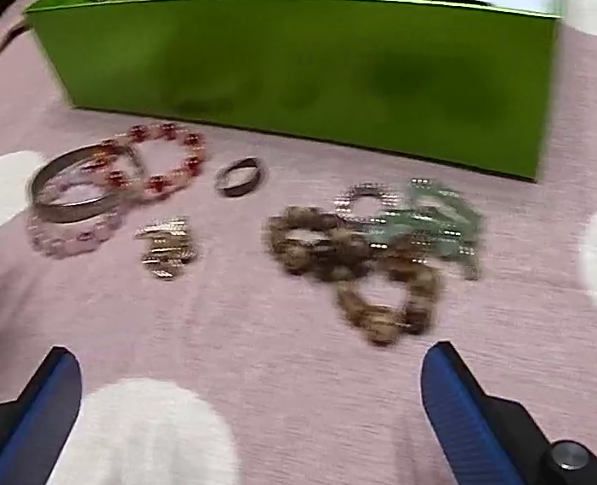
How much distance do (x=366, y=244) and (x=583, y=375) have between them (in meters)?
0.089

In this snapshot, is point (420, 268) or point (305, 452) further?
point (420, 268)

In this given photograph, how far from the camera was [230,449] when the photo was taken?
152mm

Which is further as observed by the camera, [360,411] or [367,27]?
[367,27]

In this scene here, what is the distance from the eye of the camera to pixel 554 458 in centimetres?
7.5

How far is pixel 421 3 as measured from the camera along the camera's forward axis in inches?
6.35

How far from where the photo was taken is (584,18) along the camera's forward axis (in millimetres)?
276

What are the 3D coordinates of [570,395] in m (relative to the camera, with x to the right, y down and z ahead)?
(0.085, 0.048, 0.143)

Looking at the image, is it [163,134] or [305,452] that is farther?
[163,134]

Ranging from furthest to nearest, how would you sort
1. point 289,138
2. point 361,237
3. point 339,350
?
point 289,138 > point 361,237 > point 339,350

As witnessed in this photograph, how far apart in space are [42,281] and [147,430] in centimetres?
9.3

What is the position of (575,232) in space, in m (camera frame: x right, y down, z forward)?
(0.106, -0.002, 0.180)

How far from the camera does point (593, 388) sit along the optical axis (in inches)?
5.60

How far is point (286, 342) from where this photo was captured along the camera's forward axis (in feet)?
0.572

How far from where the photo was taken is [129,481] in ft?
0.488

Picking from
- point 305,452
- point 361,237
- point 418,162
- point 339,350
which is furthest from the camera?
point 418,162

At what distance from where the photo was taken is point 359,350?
168 mm

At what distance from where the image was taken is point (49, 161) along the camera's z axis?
27.0 cm

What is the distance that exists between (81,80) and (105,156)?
0.194 feet

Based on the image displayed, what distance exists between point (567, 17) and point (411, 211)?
207 millimetres

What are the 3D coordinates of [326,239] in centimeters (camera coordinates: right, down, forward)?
(1.1, -0.1, 19.9)

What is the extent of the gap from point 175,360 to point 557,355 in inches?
5.07

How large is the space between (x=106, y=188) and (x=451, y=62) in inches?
6.61
